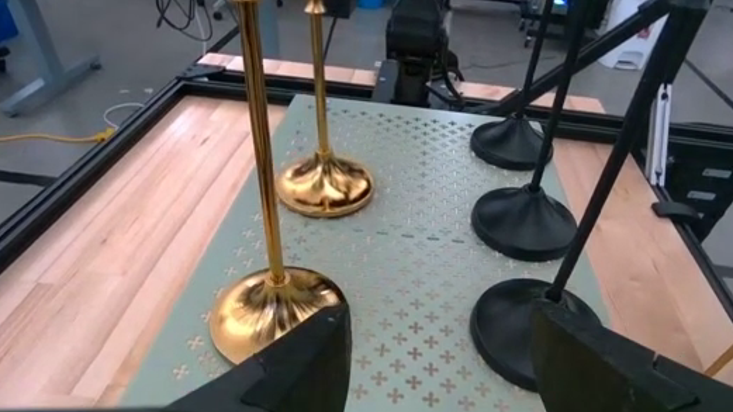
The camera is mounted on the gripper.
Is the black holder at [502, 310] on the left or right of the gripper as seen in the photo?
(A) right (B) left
(A) right
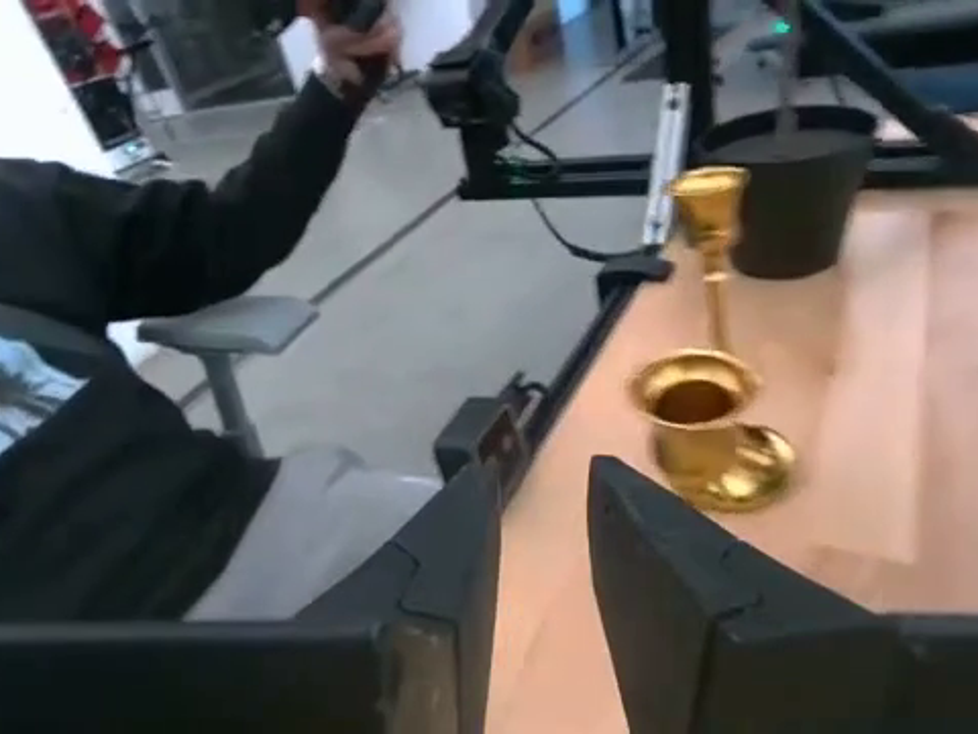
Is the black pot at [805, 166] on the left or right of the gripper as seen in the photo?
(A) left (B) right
(B) right
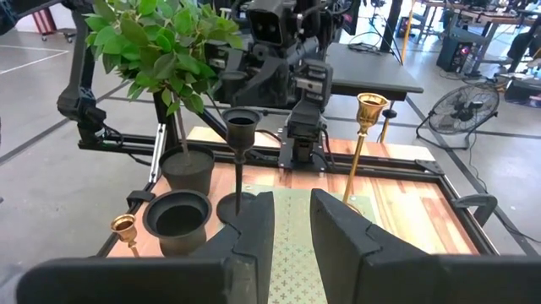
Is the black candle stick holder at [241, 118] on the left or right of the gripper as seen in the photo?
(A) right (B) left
(B) left
